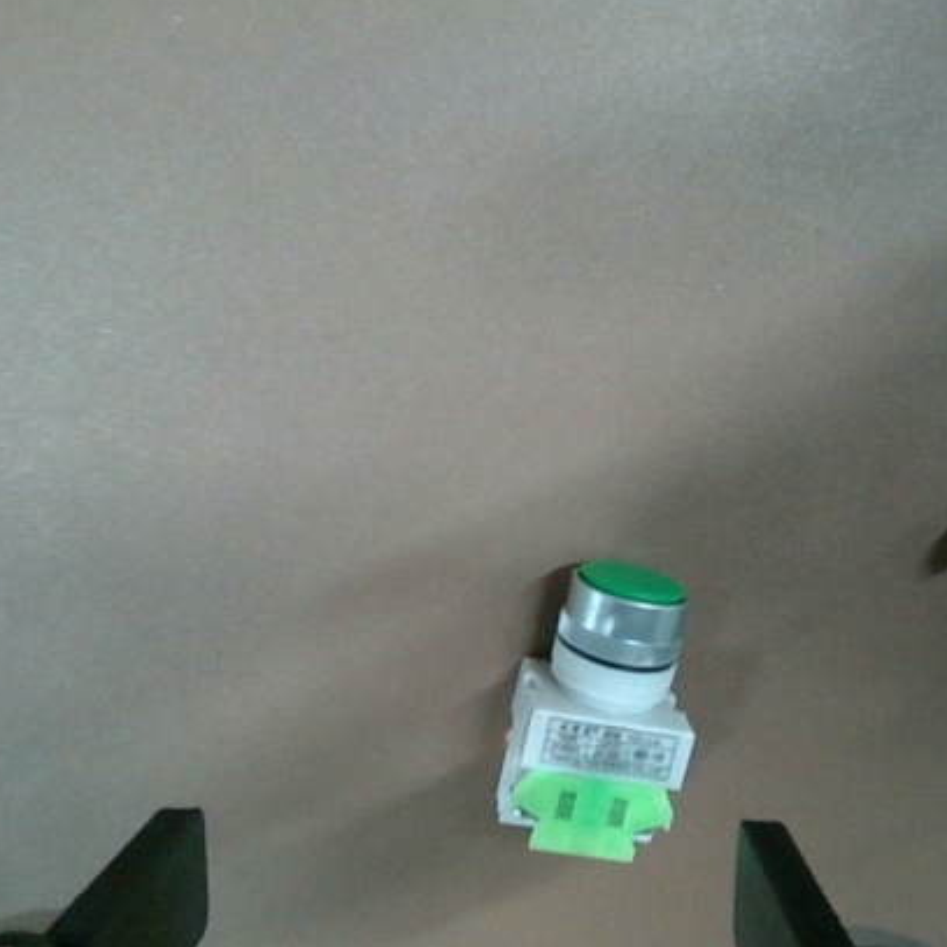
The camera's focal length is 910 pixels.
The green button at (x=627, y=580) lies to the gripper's right.
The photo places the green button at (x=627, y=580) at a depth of 19.7 cm.
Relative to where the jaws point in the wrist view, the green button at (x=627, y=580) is 4.8 cm up.
